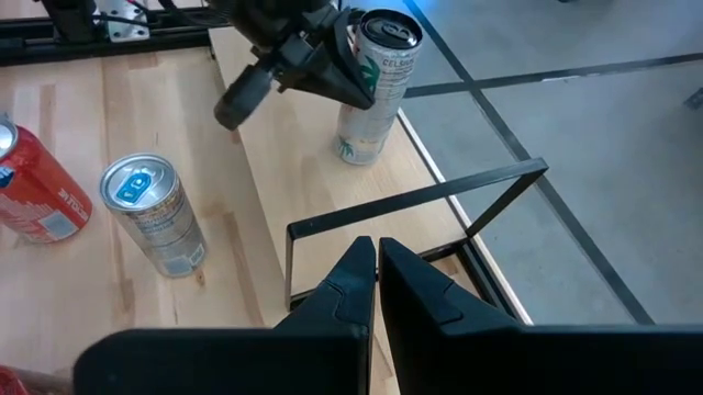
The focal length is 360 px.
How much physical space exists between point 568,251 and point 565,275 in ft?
0.39

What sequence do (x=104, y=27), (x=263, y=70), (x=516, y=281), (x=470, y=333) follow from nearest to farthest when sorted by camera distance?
1. (x=470, y=333)
2. (x=263, y=70)
3. (x=104, y=27)
4. (x=516, y=281)

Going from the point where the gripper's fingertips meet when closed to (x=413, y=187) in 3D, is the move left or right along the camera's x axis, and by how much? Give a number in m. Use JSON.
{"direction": "right", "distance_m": 0.062}

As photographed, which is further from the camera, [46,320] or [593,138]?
[593,138]

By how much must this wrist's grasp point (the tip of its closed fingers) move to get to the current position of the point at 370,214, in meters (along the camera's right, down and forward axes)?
(0.003, -0.006, 0.112)

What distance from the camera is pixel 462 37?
7.241ft

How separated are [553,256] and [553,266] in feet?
0.15

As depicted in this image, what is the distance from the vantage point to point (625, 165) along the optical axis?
179.6 cm

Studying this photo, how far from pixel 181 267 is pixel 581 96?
2.38 meters

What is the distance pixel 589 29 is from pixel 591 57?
1.208 ft

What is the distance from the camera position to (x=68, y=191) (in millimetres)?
333

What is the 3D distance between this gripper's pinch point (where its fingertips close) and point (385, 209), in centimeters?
11.6

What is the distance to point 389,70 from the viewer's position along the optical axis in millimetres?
300

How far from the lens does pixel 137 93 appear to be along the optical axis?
0.48 m

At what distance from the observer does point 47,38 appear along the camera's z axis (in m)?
0.49

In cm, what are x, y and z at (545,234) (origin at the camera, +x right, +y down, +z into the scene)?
(82.4, 16.8, 149.2)

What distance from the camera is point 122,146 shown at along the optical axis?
0.43m

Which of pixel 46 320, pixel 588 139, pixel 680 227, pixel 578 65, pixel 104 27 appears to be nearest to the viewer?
pixel 46 320

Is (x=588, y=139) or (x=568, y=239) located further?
(x=588, y=139)

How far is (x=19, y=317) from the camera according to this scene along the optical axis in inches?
12.47

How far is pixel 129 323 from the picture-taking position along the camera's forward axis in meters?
0.33

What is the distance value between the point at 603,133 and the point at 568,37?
890 mm

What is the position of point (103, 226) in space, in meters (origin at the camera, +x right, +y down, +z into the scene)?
(-0.258, 0.034, 0.373)

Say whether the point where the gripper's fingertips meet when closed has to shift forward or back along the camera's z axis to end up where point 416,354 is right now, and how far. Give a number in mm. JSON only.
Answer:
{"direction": "back", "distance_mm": 39}

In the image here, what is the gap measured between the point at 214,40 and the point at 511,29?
2415 millimetres

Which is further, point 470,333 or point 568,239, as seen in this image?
point 568,239

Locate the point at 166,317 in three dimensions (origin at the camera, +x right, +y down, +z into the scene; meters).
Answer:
(-0.172, 0.117, 0.336)
